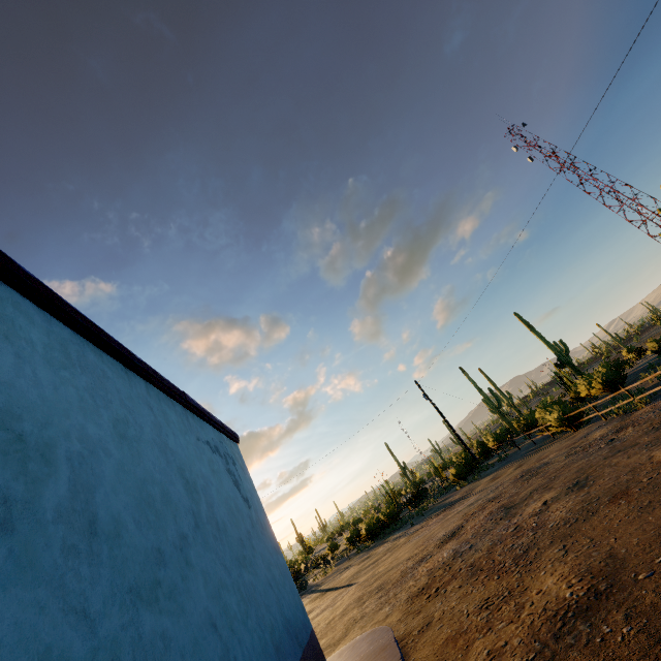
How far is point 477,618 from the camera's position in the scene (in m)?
4.75

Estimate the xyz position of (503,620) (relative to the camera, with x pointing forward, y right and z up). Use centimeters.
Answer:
(430, 225, -377)

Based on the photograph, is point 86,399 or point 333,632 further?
point 333,632

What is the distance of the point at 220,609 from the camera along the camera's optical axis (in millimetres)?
3451

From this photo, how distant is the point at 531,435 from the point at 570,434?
434 inches

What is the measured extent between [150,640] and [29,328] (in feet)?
8.46

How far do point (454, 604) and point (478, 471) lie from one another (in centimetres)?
2263

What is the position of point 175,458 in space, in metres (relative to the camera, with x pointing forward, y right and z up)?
(4.29, -2.02, -1.65)

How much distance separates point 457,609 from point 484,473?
67.4 ft

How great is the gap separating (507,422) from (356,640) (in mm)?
32895

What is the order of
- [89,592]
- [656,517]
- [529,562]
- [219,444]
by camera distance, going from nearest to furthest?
[89,592] → [656,517] → [529,562] → [219,444]

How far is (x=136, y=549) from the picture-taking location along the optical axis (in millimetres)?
2674

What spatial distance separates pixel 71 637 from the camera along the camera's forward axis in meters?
1.80

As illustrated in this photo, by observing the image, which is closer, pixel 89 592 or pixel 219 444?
pixel 89 592

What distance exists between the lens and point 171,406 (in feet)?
16.9

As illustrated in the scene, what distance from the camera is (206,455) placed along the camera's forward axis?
5516 millimetres

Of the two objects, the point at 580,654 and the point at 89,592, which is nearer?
the point at 89,592

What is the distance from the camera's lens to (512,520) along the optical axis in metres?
8.20

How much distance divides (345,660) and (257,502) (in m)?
3.35

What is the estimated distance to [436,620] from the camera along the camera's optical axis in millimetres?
5578

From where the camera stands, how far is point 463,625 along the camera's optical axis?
15.9ft

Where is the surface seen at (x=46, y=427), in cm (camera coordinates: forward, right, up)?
(241, -207, -70)

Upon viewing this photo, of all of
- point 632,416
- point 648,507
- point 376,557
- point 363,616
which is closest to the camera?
point 648,507
